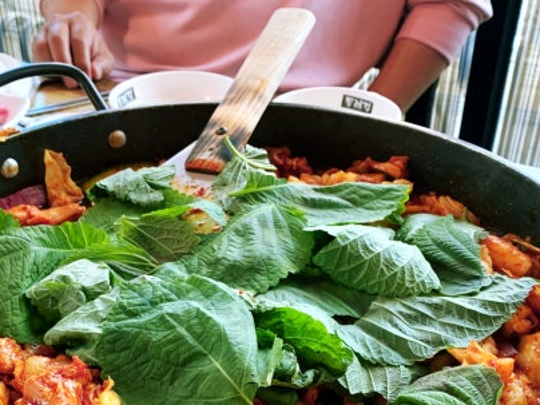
1. Give me the range from the camera to the spot at pixel <460, 397>. (in cm) Digits only.
54.8
2. Tell me the distance between the white ceramic bowl located at <344, 100> and the wooden spatula located at <245, 96>. (in cm) Digits only.
18.2
3. Work out whether the white ceramic bowl located at <344, 100> or the wooden spatula located at <245, 96> is the more distant one.
white ceramic bowl
4. Estimate depth: the spot at pixel <112, 258>. (in cm) Digits only.
63.8
5. Estimate how far from the lens the spot at pixel <88, 364> is. (in cm) Digits only.
56.9
6. Work out how far the spot at pixel <100, 123> is from the camera's viewpoint. (in cm) Digits only.
76.1
